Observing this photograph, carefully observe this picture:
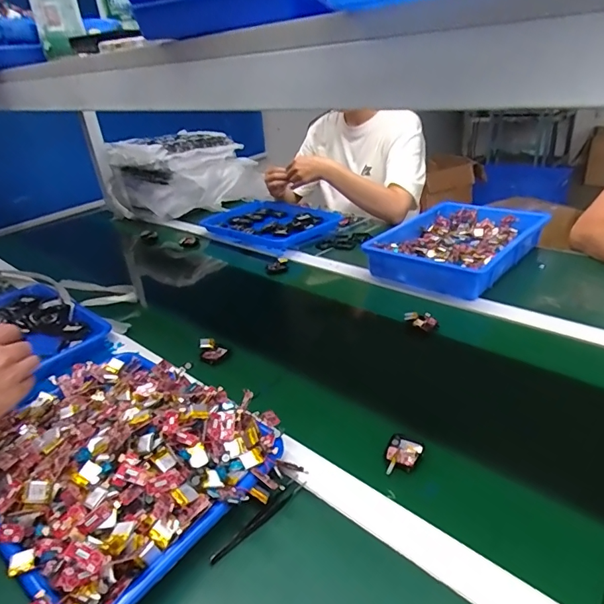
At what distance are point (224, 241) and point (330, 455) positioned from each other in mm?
629

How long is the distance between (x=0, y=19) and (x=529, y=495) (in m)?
0.940

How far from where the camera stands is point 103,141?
1.305m

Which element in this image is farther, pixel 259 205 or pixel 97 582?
pixel 259 205

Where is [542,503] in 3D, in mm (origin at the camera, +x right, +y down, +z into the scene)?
(224, 188, 419)

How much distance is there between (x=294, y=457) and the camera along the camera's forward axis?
0.484 m

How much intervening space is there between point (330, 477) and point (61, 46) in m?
0.669

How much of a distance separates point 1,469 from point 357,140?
42.77 inches

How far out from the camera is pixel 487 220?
3.287 feet

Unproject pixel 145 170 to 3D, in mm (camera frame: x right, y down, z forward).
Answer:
(-443, -372, 1268)

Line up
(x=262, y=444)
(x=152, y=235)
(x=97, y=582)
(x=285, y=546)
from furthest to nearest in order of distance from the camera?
(x=152, y=235) → (x=262, y=444) → (x=285, y=546) → (x=97, y=582)

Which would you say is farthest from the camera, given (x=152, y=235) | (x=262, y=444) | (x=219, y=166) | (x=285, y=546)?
(x=219, y=166)

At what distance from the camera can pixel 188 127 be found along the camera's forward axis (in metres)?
1.372

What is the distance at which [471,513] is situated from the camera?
0.425m

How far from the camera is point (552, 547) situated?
39.8cm

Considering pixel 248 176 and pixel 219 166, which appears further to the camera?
pixel 248 176

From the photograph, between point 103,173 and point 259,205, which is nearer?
point 259,205

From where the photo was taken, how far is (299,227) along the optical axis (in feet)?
3.649

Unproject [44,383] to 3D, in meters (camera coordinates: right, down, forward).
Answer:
(-0.347, 0.109, 0.605)

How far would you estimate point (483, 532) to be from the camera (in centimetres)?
41.8

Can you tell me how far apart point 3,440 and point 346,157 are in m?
1.056

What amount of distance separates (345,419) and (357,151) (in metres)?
0.791

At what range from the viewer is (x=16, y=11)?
70.6 cm
